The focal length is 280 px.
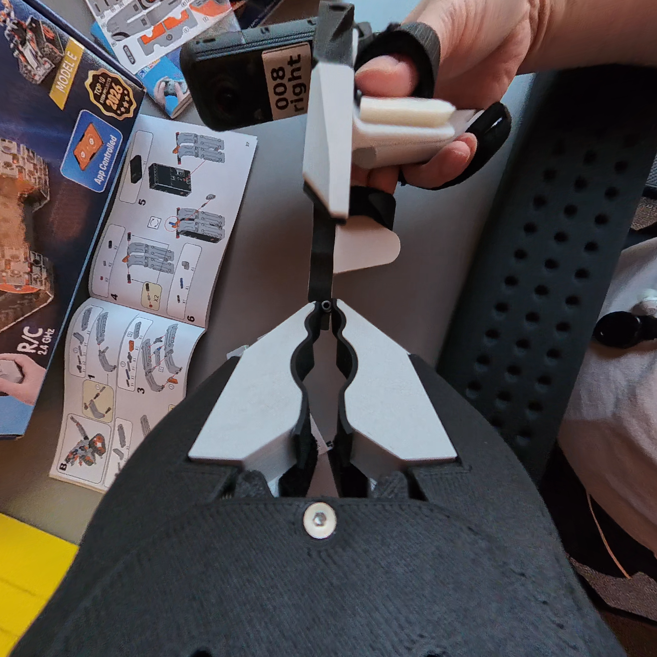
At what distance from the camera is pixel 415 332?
0.241m

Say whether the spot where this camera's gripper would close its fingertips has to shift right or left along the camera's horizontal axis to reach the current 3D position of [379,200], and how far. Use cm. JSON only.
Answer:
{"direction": "right", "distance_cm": 3.5}

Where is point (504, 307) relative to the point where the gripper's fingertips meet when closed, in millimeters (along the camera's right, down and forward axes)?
(137, -2, 61)

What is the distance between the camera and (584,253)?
0.686ft

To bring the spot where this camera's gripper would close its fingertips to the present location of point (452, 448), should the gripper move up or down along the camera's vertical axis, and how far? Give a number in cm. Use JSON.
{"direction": "down", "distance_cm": 4.3}

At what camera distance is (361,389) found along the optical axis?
0.082 meters

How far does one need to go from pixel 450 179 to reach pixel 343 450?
165 millimetres

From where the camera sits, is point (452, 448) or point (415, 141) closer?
point (452, 448)

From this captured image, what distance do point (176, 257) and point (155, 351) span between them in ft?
0.289

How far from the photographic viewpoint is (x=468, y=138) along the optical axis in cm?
14.9

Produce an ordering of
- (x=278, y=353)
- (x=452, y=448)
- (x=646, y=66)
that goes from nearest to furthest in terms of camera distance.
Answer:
(x=452, y=448), (x=278, y=353), (x=646, y=66)

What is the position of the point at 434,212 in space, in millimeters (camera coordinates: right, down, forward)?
(92, -101, 240)

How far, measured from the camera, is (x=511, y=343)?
213 millimetres

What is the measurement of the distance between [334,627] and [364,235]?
183 millimetres

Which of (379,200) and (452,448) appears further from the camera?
(379,200)

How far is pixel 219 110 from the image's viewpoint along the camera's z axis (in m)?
0.182

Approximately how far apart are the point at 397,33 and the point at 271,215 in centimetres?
17.4

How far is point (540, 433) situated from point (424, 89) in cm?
23.8

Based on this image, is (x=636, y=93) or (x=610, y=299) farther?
(x=610, y=299)

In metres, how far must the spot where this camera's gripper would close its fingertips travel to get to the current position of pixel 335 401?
0.124

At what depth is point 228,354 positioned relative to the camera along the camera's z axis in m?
0.252

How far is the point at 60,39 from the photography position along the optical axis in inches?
7.55

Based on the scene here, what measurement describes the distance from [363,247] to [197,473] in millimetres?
161

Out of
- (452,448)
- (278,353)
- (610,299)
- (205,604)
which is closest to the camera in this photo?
(205,604)

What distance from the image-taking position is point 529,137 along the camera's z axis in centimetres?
21.4

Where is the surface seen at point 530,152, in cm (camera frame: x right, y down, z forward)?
(15.6, -13.6, 21.3)

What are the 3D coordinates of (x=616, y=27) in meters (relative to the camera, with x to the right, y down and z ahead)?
(0.173, -0.181, 0.166)
